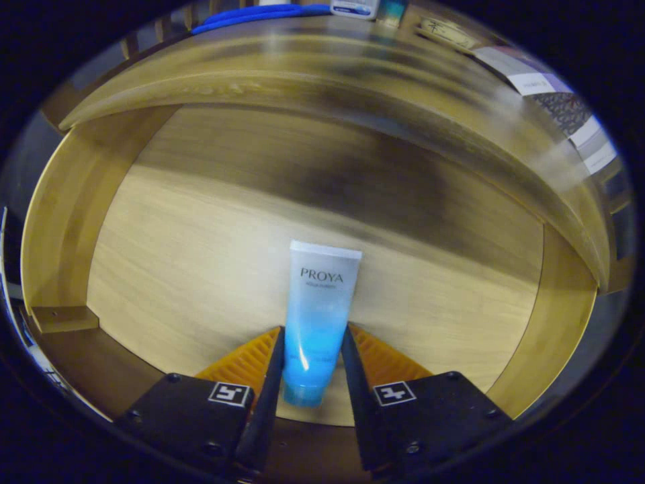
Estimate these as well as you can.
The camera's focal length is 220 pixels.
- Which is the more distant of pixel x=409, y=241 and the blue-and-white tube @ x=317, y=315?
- Pixel x=409, y=241.
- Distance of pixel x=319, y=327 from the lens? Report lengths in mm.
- 113 millimetres.
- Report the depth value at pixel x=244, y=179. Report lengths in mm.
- 151 millimetres.
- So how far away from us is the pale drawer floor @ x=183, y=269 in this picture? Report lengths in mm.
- 144 millimetres.
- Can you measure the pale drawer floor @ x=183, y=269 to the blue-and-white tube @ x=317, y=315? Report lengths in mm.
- 113 millimetres.
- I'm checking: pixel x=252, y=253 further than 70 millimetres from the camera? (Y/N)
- Y.
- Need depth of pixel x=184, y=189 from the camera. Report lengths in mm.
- 148 millimetres.
